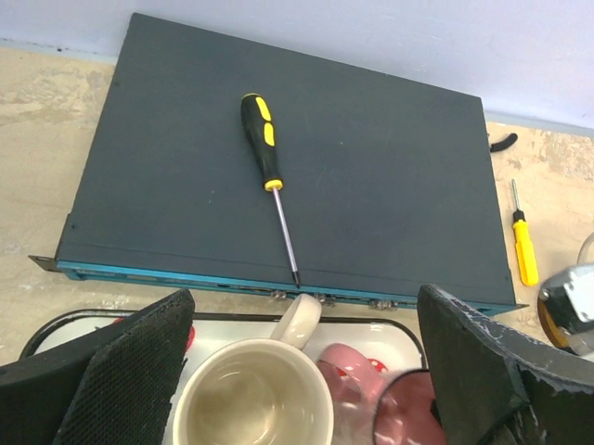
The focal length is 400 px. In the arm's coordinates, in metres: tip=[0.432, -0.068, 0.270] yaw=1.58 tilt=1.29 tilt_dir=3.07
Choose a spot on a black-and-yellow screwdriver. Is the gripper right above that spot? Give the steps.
Black-and-yellow screwdriver: at (255, 115)
Going straight down, the gripper lands at: (262, 343)
Gap right in the image ≈ -0.015 m
Gap up in the image ≈ 0.228 m
Image right, in the arm's axes = (cos(yaw), sin(yaw)) = (cos(1.58), sin(1.58)) = (-0.009, 1.000)
Image up, in the arm's axes = (-sin(yaw), cos(yaw)) = (-1.000, -0.009)
Move = gap right · image right + gap up · image up = -0.015 · (-0.009, 1.000) + 0.228 · (-1.000, -0.009) = (-0.228, -0.017) m
New position = tip + move = (0.432, -0.068) + (-0.228, -0.017) = (0.204, -0.085) m
Length of the move = √((-0.228)² + (-0.017)²) = 0.229 m
Lined up (within 0.02 m)? 0.229 ≥ 0.02, so no
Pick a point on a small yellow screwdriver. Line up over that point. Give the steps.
Small yellow screwdriver: at (523, 246)
Going straight down, the gripper lands at: (262, 343)
Gap right in the image ≈ 0.337 m
Gap up in the image ≈ 0.155 m
Image right, in the arm's axes = (cos(yaw), sin(yaw)) = (cos(1.58), sin(1.58)) = (-0.009, 1.000)
Image up, in the arm's axes = (-sin(yaw), cos(yaw)) = (-1.000, -0.009)
Move = gap right · image right + gap up · image up = 0.337 · (-0.009, 1.000) + 0.155 · (-1.000, -0.009) = (-0.158, 0.336) m
New position = tip + move = (0.432, -0.068) + (-0.158, 0.336) = (0.274, 0.268) m
Length of the move = √((-0.158)² + 0.336²) = 0.371 m
Lined up to begin with (within 0.02 m)? 0.371 ≥ 0.02, so no
